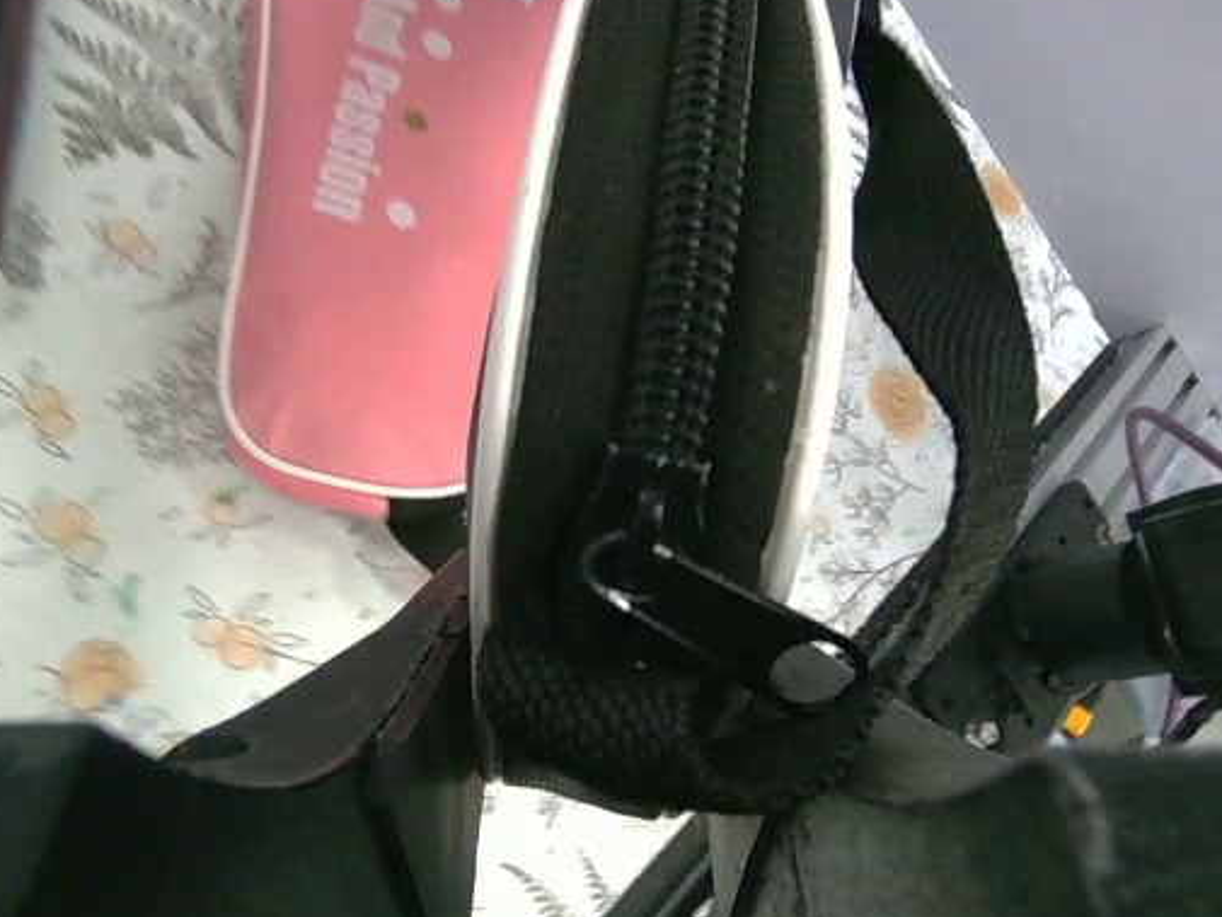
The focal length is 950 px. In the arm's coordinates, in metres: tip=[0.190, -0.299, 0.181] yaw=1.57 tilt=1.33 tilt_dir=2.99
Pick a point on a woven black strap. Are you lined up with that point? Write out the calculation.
Woven black strap: at (627, 731)
Where the gripper would land, going straight down: (594, 578)
Error right in the image ≈ -0.030 m (as if seen from straight overhead; perspective puts the point's pixel right of the landing spot)
Error up in the image ≈ -0.032 m
Image right, in the arm's axes = (cos(yaw), sin(yaw)) = (cos(1.57), sin(1.57)) = (0.001, 1.000)
Image up, in the arm's axes = (-sin(yaw), cos(yaw)) = (-1.000, 0.001)
Move = error right × image right + error up × image up = -0.030 × (0.001, 1.000) + (-0.032) × (-1.000, 0.001) = (0.032, -0.030) m
Goal = tip + move = (0.190, -0.299) + (0.032, -0.030) = (0.222, -0.329) m
Distance to move = √(0.032² + (-0.030)²) = 0.044 m
Lined up (within 0.02 m)? 0.044 ≥ 0.02, so no
